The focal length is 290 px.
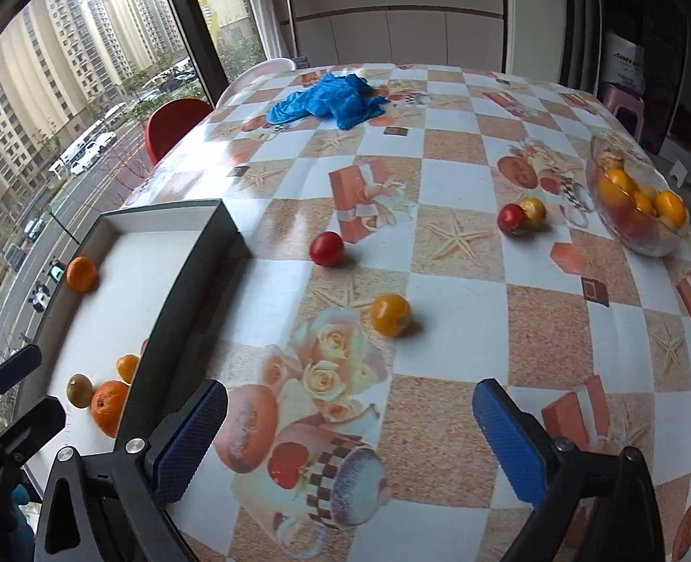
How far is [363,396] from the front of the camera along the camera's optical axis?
145mm

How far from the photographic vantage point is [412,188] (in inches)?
9.03

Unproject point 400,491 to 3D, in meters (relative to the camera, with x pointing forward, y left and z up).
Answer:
(0.114, -0.027, -0.101)

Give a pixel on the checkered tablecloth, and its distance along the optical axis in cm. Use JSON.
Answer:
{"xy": [456, 174], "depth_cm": 23.3}

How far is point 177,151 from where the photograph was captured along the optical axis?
1.201 feet

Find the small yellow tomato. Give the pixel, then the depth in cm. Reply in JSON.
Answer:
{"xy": [391, 314], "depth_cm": 15.0}

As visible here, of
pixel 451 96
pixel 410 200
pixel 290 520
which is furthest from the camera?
pixel 451 96

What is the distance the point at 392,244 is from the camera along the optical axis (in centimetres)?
19.9

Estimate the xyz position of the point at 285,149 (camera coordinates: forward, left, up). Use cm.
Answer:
(30.1, 6.7, 14.8)

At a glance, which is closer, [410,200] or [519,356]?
[519,356]

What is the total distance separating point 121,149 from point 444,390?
13.356 ft

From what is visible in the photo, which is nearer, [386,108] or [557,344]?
[557,344]

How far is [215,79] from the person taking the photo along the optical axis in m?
1.023

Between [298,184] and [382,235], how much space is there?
0.104m

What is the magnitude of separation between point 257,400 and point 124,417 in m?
0.084

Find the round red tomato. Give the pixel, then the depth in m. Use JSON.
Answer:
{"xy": [326, 249], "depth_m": 0.184}

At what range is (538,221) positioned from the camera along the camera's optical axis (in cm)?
17.5

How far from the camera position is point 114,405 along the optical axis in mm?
126

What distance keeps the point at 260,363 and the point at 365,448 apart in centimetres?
7.8

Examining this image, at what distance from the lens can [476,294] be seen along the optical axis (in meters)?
0.167
